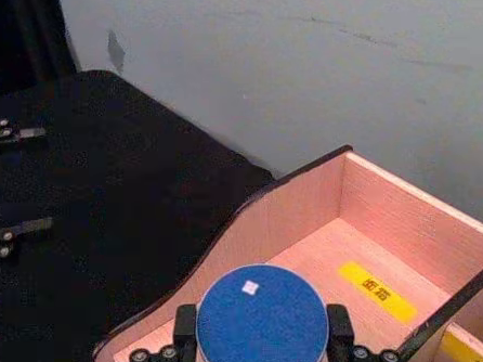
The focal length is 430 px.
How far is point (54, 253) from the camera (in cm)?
41.1
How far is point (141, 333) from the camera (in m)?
0.23
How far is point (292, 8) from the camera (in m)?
0.36
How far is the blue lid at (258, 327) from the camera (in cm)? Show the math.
Physical size ≈ 4.6 cm
Edges: (196, 327), (327, 327)
Size in pixels = 327 - 196 = 131 px
Depth = focal length * physical size / size in pixels = 430 * 4.6 / 131 = 15.1 cm
